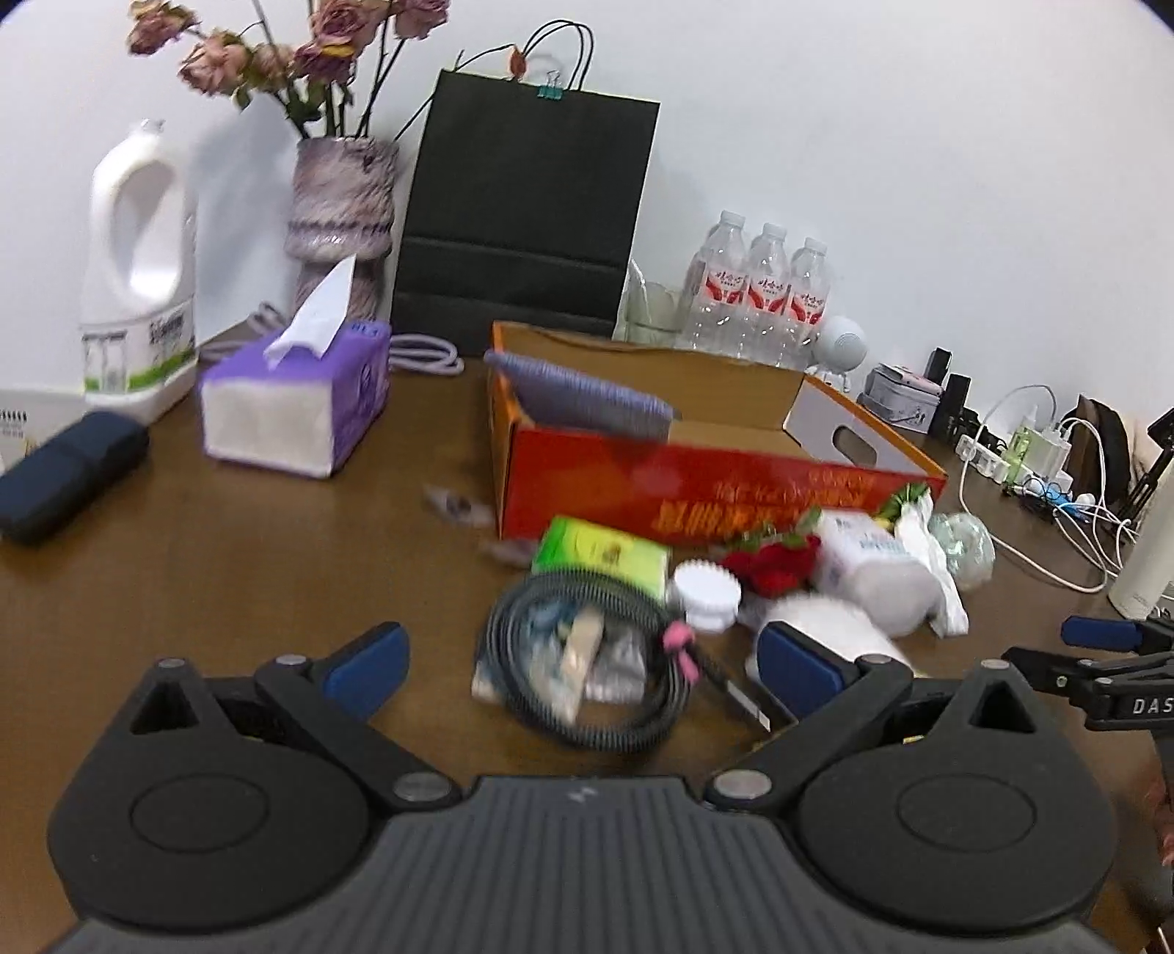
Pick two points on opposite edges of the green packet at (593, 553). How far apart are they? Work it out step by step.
True size ≈ 6.6 cm
Edge pixels: (540, 542), (666, 570)
Apparent size = sqrt((666 - 540)^2 + (570 - 542)^2) = 129 px
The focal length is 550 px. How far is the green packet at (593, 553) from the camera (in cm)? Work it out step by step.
Depth = focal length * true size / apparent size = 550 * 6.6 / 129 = 28.1 cm
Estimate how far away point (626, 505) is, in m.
0.300
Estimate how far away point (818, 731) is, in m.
0.071
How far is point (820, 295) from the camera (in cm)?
67.0
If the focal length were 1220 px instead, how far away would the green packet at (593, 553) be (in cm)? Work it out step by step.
Depth = focal length * true size / apparent size = 1220 * 6.6 / 129 = 62.4 cm
